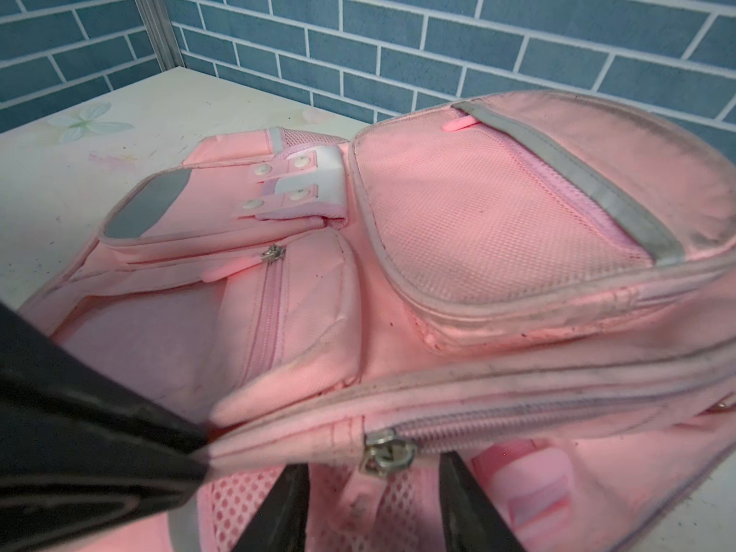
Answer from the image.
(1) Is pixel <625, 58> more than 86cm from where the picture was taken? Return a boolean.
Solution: False
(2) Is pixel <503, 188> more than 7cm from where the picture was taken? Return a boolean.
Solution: True
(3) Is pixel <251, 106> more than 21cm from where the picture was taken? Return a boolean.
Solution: True
